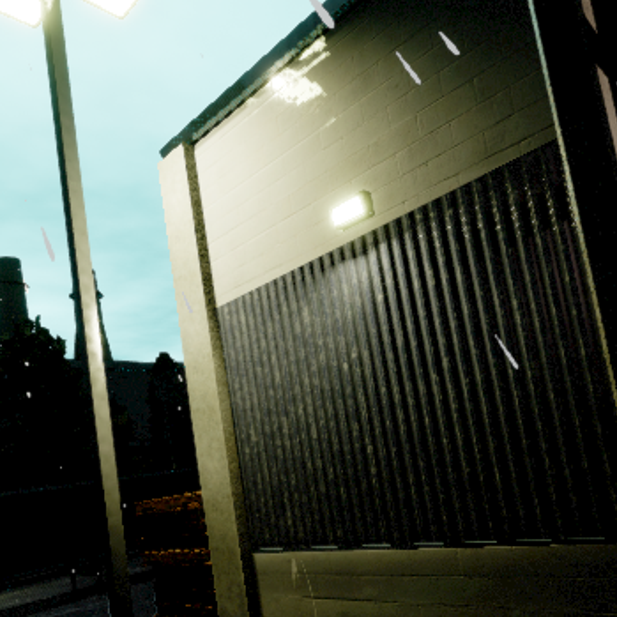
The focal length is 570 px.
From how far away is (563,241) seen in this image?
497 cm

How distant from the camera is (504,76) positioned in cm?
557

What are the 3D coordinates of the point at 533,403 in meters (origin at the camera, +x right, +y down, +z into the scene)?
(2.05, 0.87, 4.96)

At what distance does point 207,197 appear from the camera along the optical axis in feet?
28.6

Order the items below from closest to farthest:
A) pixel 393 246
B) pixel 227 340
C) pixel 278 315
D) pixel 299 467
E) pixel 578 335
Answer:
pixel 578 335, pixel 393 246, pixel 299 467, pixel 278 315, pixel 227 340

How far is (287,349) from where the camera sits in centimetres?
728

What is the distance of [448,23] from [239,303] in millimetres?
4090

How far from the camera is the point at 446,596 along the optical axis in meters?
5.31

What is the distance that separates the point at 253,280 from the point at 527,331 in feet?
12.9

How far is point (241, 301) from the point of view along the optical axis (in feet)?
26.2

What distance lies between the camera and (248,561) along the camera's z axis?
7332 millimetres

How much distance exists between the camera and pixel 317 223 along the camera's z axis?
23.3ft

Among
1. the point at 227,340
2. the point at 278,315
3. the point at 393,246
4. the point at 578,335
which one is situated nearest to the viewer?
the point at 578,335

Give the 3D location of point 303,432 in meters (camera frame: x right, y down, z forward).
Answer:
(-0.06, 1.56, 6.94)

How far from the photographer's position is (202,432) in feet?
26.5

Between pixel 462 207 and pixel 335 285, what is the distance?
5.81 feet

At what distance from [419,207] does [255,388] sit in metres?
3.23

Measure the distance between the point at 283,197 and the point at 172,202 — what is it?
2254 mm

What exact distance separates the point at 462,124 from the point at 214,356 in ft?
14.3

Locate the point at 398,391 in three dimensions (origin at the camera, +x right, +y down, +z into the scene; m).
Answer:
(0.98, 0.90, 6.01)

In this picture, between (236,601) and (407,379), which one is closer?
(407,379)

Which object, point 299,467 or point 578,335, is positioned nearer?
point 578,335

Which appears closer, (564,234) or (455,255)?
(564,234)
